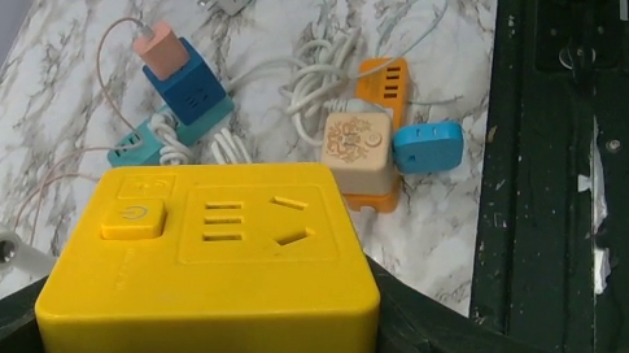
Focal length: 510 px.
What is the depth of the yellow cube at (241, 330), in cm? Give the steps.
Real span ≈ 5.7 cm
Endpoints: (39, 330), (375, 330)
Span in the image = 375 − 39 = 336 px
Distance from the camera = focal length × real span / span in the image = 510 × 5.7 / 336 = 8.7 cm
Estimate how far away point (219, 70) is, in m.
0.642
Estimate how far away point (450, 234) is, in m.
0.462
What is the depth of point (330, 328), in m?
0.085
